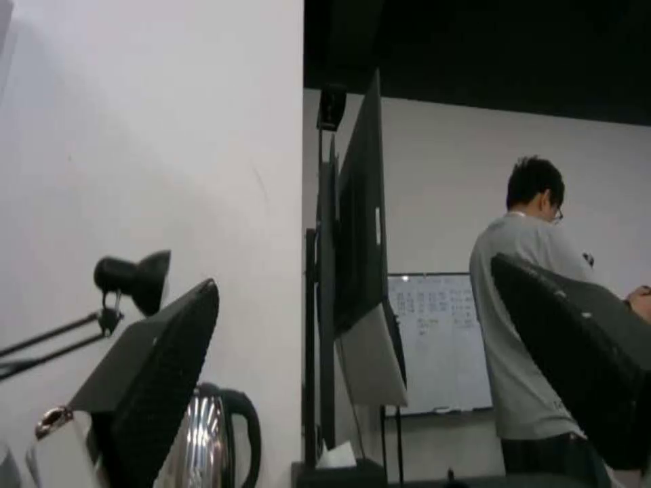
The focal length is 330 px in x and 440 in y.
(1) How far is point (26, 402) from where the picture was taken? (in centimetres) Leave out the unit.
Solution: 76.3
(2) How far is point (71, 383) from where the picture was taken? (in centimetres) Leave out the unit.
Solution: 78.7
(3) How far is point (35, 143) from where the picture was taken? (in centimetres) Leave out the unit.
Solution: 87.7
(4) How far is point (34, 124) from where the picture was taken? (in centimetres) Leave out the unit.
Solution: 88.8
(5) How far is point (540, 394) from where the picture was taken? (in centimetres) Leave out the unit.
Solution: 124.9
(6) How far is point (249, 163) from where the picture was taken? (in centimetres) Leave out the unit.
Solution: 96.7
